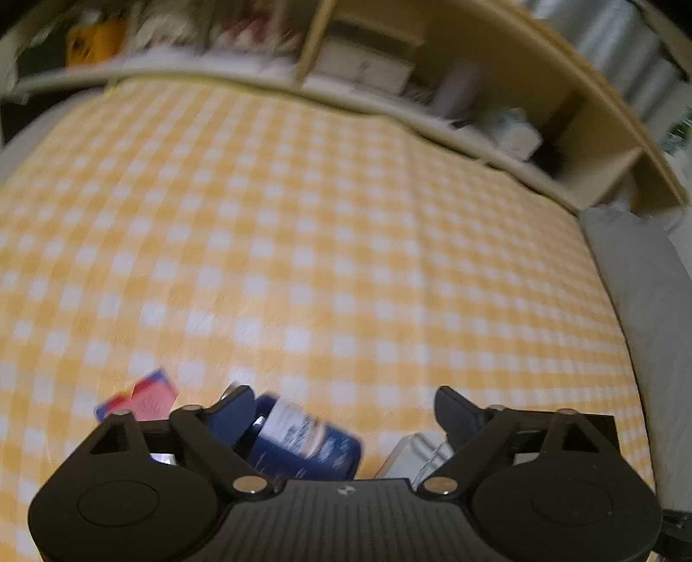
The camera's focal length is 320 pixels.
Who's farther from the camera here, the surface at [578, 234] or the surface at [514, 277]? The surface at [578, 234]
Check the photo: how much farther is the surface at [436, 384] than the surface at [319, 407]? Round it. 0.04 m
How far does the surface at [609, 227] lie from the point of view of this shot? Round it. 0.50 m
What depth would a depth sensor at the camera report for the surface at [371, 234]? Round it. 0.33 m
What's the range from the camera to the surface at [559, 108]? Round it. 0.58 m
